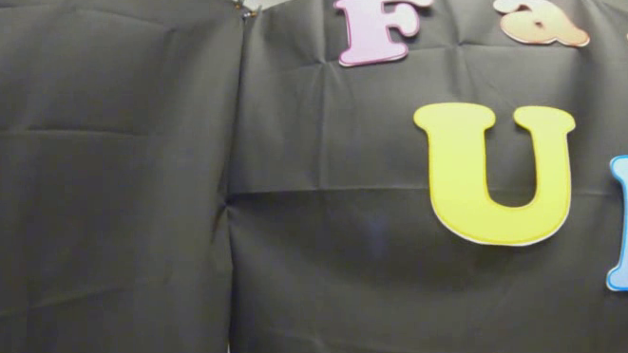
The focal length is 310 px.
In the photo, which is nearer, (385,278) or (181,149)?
(385,278)

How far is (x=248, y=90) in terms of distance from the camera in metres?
0.873

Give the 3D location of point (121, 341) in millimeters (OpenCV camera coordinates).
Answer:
(-428, 380, 470)

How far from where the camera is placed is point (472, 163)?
550 millimetres

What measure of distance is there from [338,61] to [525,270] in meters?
0.707

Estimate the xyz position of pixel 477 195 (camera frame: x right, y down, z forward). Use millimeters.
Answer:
(316, 25, 532)

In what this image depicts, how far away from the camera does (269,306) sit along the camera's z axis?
690 millimetres

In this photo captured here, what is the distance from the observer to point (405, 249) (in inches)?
22.56

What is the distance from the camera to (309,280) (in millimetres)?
657

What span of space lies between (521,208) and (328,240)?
1.369ft

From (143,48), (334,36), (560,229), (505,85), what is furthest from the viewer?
(334,36)

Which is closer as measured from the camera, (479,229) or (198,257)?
(479,229)

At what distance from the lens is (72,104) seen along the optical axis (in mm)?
492

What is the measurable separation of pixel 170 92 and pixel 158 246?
0.441 metres

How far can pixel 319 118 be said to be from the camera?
0.745 m

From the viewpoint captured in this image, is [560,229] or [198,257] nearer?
[560,229]

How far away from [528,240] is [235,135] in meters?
0.782

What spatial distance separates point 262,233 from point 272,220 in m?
0.048

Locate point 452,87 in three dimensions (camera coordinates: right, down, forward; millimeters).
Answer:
(305, -243, 613)

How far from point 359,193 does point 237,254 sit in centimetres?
37.8

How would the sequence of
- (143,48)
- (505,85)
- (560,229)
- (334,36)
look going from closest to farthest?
(560,229)
(505,85)
(143,48)
(334,36)

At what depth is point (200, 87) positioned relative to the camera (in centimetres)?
78.0

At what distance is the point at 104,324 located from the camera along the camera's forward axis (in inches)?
17.96
